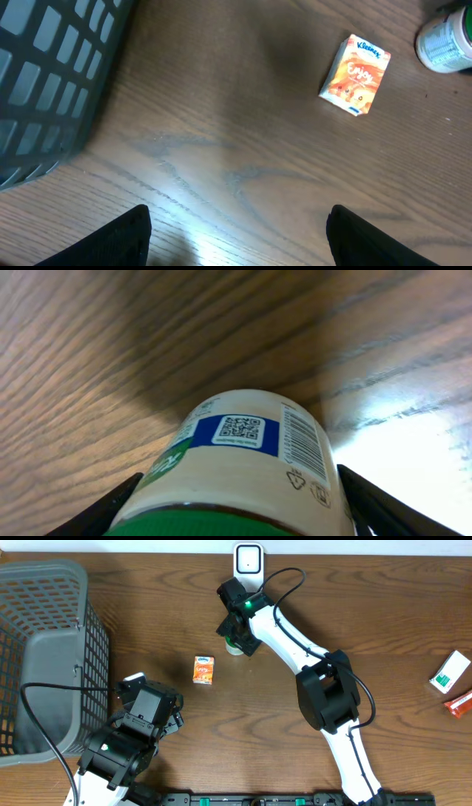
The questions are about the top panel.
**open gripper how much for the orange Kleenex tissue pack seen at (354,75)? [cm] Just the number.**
5

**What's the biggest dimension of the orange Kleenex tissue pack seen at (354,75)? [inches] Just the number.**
3

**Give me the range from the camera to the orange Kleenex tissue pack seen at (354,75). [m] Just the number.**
0.25

